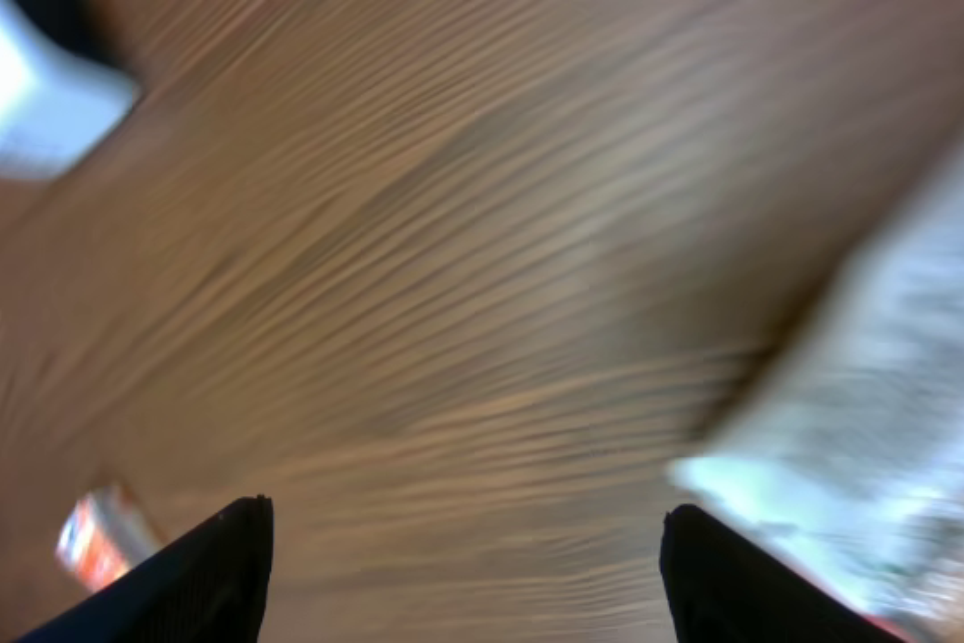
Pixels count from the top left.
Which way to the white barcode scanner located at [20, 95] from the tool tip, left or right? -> left
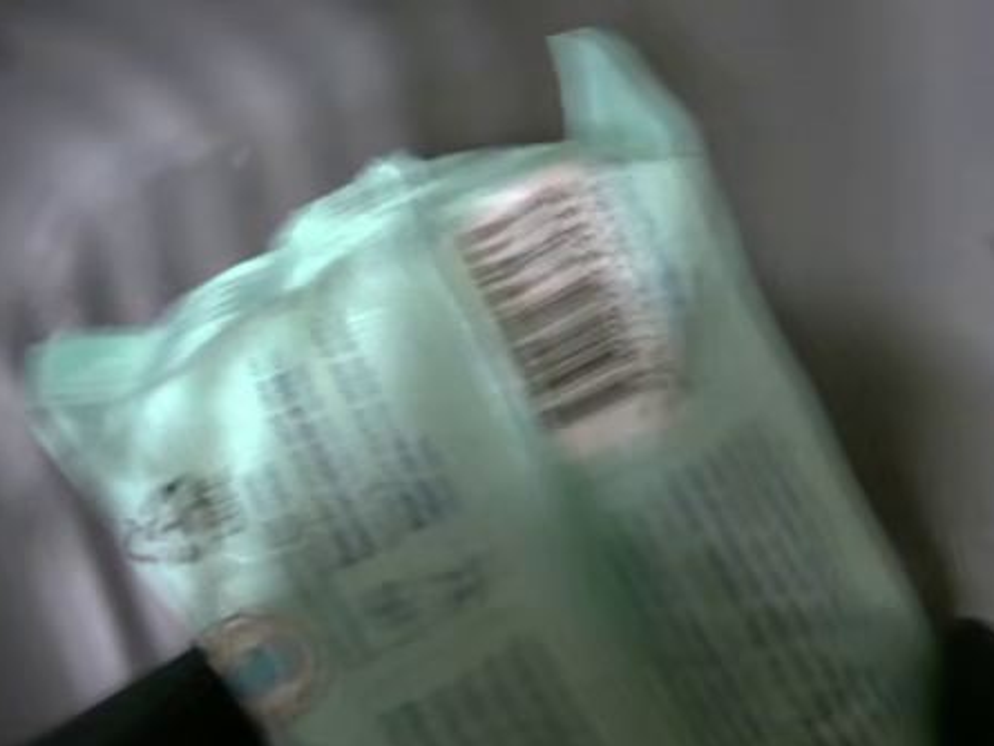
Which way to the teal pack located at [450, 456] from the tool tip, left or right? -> left
